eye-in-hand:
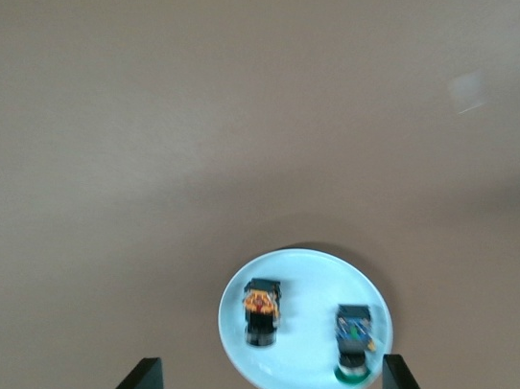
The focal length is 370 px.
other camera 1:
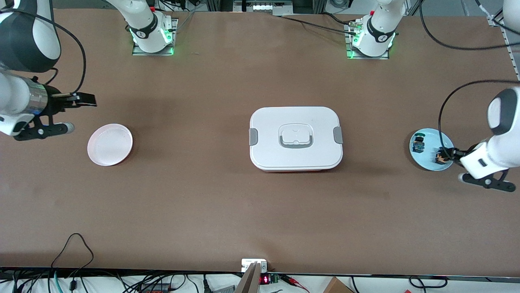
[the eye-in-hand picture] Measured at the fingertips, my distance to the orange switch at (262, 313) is 0.230 meters.
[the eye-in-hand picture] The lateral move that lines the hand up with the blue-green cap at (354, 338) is 0.068 meters right.
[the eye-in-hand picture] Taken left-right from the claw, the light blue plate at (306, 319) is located 0.018 meters right.
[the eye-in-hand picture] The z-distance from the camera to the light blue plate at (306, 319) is 0.417 meters.
